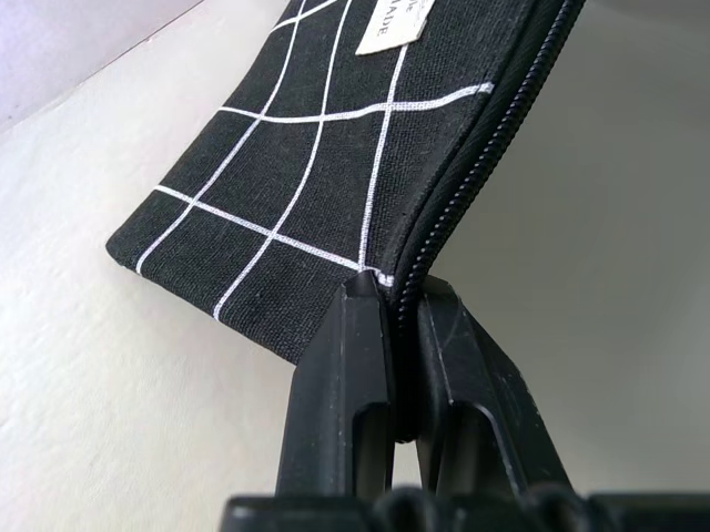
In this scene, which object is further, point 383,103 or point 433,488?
point 383,103

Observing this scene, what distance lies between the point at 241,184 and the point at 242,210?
0.036 ft

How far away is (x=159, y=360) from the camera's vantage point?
0.14m

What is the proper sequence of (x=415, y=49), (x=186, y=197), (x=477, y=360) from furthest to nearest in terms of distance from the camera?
(x=186, y=197) → (x=415, y=49) → (x=477, y=360)

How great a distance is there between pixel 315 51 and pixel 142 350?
0.12 m

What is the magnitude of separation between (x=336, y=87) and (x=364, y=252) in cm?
6.4

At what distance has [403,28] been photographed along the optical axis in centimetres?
12.6

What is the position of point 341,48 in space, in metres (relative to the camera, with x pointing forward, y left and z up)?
(0.148, 0.005, 0.075)

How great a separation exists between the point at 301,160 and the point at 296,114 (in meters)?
0.02

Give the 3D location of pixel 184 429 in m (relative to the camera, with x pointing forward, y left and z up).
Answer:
(0.137, 0.054, -0.051)

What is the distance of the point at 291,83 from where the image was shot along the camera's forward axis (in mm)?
158

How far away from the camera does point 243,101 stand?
16.8 centimetres

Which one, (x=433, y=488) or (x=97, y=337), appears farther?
(x=97, y=337)

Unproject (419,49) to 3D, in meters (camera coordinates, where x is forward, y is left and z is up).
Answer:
(0.116, -0.017, 0.059)

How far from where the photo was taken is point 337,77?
5.62 inches

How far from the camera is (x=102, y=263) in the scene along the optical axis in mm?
157

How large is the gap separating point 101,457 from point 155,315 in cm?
4.7

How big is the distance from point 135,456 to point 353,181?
0.11 m

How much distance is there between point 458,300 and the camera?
0.252ft

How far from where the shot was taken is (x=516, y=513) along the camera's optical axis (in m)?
0.05

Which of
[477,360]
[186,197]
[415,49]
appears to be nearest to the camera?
[477,360]

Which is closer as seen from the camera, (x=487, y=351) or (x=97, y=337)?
(x=487, y=351)

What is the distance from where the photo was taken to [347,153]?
0.413 feet
